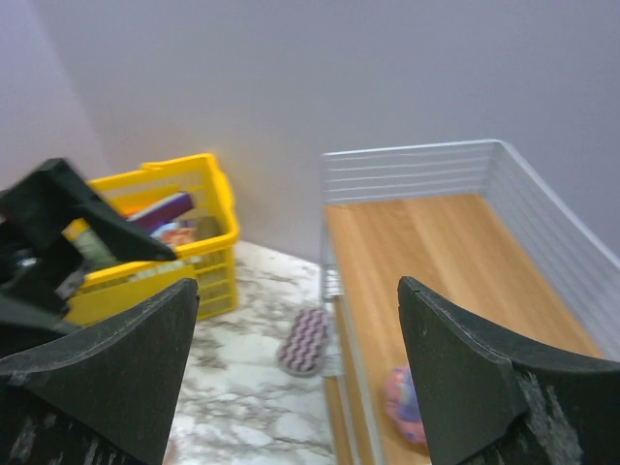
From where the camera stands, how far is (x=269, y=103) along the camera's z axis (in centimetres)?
73.7

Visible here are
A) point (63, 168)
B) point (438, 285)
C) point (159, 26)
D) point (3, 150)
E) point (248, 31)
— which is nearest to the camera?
point (63, 168)

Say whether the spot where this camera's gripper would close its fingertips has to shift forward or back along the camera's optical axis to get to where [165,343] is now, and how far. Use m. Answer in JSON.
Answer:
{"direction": "back", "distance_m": 0.036}

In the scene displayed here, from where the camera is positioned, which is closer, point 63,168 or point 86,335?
point 86,335

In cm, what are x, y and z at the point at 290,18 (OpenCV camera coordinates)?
(-3.7, -35.4, 62.0)

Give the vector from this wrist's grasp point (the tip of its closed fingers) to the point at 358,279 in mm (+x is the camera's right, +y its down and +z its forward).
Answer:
(50, 23, 211)

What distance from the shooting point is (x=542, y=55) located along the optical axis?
1.651ft

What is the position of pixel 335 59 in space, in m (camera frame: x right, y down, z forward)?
(0.038, -0.291, 0.629)

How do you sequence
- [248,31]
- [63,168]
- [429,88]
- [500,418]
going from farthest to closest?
1. [248,31]
2. [429,88]
3. [63,168]
4. [500,418]

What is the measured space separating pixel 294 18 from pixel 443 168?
14.89 inches

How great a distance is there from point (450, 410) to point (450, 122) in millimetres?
595

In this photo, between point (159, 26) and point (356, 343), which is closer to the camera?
point (356, 343)

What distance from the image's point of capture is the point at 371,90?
635 mm

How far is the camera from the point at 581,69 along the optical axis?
494 millimetres

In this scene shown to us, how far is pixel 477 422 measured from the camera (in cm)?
7.7

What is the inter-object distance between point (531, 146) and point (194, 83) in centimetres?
64.0

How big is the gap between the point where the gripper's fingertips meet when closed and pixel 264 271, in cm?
80.1

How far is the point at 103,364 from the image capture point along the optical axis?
80 mm

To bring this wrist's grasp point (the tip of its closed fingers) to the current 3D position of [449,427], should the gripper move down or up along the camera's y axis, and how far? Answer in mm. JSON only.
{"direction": "down", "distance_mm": 28}

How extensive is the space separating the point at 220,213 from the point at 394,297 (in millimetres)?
568

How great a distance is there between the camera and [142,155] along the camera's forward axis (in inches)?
39.18

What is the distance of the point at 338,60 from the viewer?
0.628 metres

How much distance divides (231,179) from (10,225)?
643 mm

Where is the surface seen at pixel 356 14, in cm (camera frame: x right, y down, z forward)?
(6.7, -33.5, 57.3)

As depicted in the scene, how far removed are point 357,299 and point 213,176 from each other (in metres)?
0.579

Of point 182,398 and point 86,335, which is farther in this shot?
point 182,398

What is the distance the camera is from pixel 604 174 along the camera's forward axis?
22.00 inches
